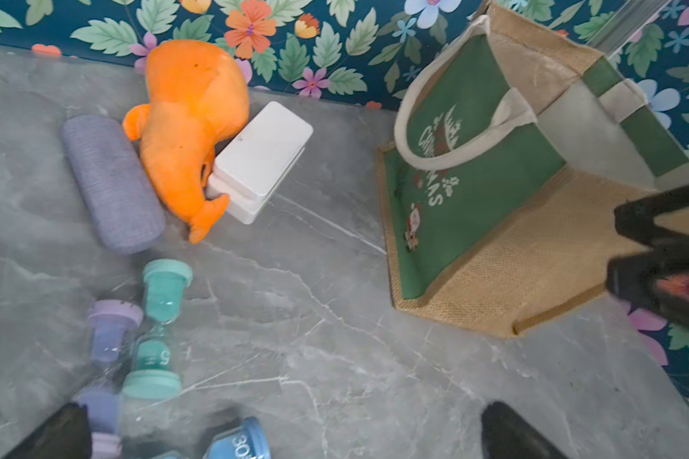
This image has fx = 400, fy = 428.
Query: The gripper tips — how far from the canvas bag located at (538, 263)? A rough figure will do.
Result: From the fingertips, the distance to the canvas bag located at (538, 263) comes to 36 cm.
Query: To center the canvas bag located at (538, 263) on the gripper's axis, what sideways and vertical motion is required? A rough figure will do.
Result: In the gripper frame, pointing the fingers straight at the canvas bag located at (538, 263) calls for a shift of 23 cm to the right and 13 cm down.
